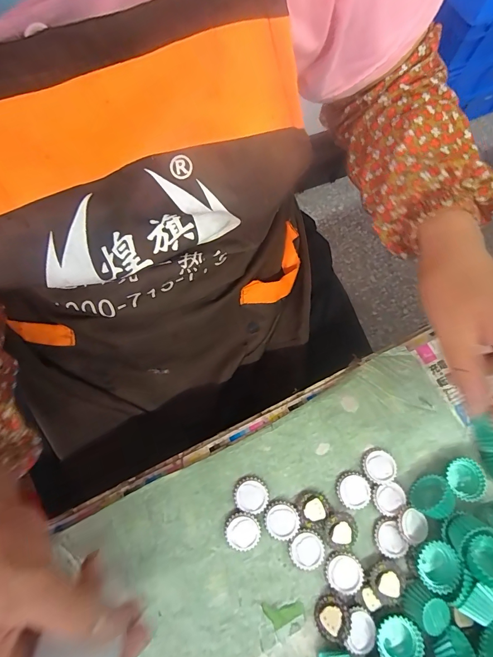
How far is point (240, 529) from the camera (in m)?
0.277
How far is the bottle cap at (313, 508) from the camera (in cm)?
28.8
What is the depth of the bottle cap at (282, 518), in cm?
28.4
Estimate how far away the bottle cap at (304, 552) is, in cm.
27.8
